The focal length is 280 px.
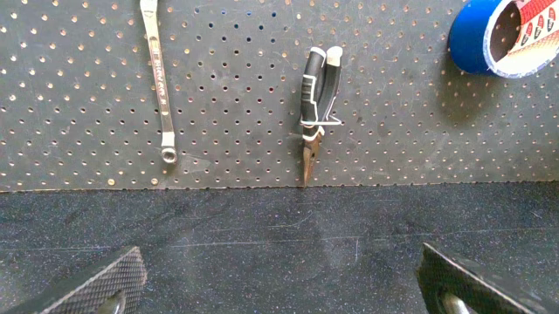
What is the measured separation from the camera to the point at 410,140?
368 mm

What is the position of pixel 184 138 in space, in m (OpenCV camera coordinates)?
(-0.106, -0.023, 0.335)

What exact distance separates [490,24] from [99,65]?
0.391 meters

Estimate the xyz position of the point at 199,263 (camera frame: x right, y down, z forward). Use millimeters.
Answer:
(-71, 101, 268)

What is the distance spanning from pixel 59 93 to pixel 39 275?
18.0 cm

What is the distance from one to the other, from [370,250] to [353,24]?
0.238m

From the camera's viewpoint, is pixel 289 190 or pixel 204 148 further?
pixel 289 190

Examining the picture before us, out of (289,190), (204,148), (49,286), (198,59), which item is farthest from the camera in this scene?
(289,190)

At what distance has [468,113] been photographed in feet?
1.177

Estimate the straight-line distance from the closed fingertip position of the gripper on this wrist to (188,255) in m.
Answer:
0.206

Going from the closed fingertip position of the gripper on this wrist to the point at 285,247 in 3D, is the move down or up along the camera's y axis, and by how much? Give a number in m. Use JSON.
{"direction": "down", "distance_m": 0.056}

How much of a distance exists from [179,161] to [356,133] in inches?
8.78

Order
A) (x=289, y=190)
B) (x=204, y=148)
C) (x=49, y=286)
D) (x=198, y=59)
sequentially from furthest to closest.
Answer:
(x=289, y=190) > (x=204, y=148) > (x=198, y=59) > (x=49, y=286)

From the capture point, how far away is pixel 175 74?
0.991 feet

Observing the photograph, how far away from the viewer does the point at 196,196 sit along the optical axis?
0.353 metres

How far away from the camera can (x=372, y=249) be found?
0.294 metres

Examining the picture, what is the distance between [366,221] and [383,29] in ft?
0.708

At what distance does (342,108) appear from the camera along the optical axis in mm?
339

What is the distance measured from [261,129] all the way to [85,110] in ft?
0.642

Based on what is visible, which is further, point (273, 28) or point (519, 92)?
point (519, 92)

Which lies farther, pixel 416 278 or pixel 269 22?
pixel 269 22

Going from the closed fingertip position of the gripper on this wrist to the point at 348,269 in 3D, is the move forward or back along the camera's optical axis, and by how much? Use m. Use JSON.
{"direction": "forward", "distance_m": 0.175}

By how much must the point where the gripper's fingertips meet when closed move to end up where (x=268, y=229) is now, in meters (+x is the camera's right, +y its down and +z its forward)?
(-0.006, 0.043, 0.214)

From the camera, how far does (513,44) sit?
0.315 meters

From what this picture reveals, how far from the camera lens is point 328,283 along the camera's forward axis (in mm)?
257

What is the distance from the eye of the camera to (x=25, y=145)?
0.317 m

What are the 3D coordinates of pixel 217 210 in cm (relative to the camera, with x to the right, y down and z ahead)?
(-6.7, 6.2, 33.3)
